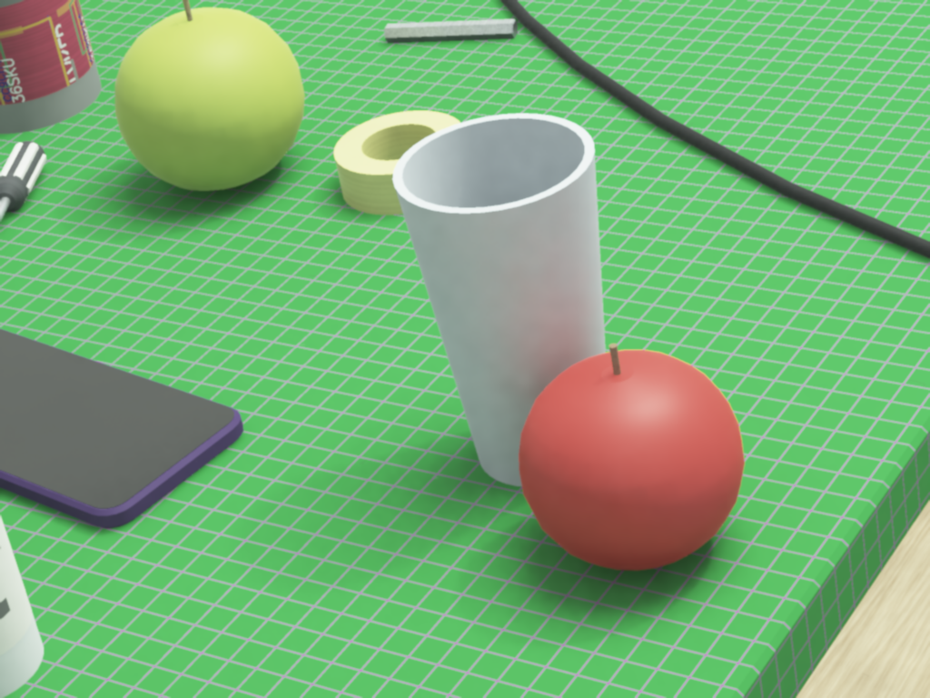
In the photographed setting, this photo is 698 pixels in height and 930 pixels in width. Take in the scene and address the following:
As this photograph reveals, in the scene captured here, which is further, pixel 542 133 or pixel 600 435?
pixel 542 133

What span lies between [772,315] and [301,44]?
0.358 m

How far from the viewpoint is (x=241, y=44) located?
1.001 metres

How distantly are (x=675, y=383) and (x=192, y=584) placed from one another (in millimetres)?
178

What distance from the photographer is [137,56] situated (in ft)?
3.305

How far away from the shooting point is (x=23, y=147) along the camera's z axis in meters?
1.074

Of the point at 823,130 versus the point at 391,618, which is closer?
the point at 391,618

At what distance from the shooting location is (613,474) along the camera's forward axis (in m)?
0.730

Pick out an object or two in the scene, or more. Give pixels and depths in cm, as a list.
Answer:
- cup [507, 264]: 76.1 cm

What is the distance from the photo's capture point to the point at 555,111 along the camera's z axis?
1.051m

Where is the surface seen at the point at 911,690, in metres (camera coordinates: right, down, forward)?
(0.344, 0.263, 1.867)

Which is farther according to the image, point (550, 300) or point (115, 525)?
point (115, 525)

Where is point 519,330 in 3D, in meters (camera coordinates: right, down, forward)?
(0.018, -0.006, 0.777)

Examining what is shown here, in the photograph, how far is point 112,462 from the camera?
0.858 meters

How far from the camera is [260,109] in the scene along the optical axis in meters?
1.000

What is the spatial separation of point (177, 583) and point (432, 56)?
1.272 ft

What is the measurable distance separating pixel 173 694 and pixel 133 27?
52.9 cm

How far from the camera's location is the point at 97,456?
2.830ft
